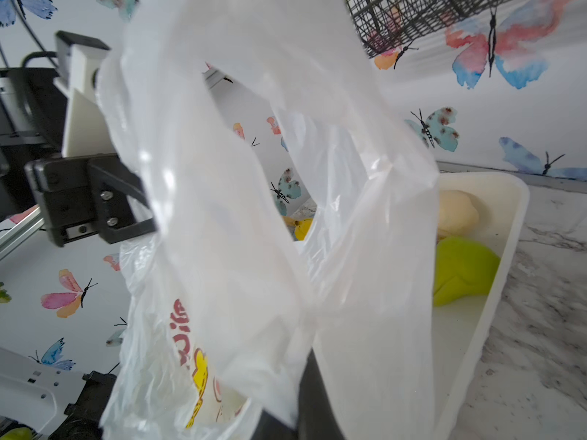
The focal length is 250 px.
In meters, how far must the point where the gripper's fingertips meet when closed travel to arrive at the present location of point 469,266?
0.270

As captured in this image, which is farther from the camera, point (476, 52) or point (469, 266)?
point (476, 52)

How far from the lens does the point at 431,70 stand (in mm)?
430

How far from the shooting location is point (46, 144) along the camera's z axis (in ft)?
0.698

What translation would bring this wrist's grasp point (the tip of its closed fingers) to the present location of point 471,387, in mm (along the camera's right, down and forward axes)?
(183, 110, 161)

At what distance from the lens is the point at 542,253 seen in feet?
0.995

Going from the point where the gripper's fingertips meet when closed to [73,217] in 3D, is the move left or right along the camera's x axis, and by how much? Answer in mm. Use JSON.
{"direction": "left", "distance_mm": 163}

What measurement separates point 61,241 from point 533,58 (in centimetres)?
53.2

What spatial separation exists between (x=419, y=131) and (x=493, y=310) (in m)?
0.415

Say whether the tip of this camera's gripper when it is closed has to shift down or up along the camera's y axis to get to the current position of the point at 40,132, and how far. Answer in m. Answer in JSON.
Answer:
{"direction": "up", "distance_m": 0.118}

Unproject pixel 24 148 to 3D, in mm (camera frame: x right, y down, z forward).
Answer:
(-237, -59, 211)

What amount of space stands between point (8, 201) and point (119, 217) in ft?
0.406

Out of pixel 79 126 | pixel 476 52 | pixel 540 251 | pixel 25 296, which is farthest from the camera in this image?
pixel 25 296

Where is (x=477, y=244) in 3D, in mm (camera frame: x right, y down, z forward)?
(214, 26, 291)

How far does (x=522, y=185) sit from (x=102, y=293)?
2.865 ft

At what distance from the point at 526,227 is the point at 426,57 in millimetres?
293

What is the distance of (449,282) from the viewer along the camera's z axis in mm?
295

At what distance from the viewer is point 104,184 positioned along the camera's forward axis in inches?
6.86

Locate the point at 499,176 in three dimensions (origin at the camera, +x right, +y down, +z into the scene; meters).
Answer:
(0.264, -0.053, 0.321)

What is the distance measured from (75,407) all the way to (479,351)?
0.536 meters

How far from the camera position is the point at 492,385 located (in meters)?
0.249

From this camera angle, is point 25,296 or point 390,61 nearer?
point 390,61

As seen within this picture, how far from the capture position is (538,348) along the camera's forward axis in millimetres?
249

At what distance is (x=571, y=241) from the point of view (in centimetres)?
29.6

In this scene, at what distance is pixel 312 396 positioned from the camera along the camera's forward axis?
6.7 cm

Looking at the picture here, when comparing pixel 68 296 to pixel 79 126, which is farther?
pixel 68 296

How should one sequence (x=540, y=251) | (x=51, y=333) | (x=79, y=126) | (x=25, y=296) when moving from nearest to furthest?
(x=79, y=126) < (x=540, y=251) < (x=25, y=296) < (x=51, y=333)
